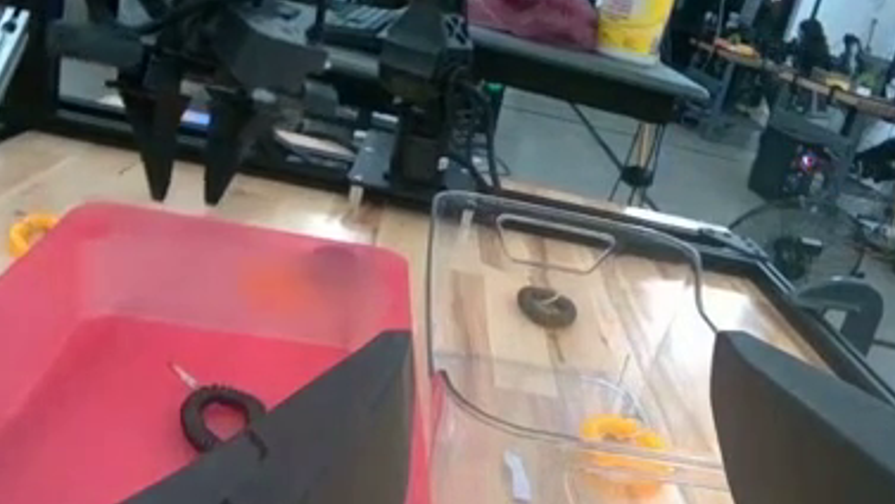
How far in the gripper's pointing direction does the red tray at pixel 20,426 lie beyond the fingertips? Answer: Roughly 0.195 m.
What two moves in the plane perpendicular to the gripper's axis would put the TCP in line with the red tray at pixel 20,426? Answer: 0.227 m left / 0.148 m down.
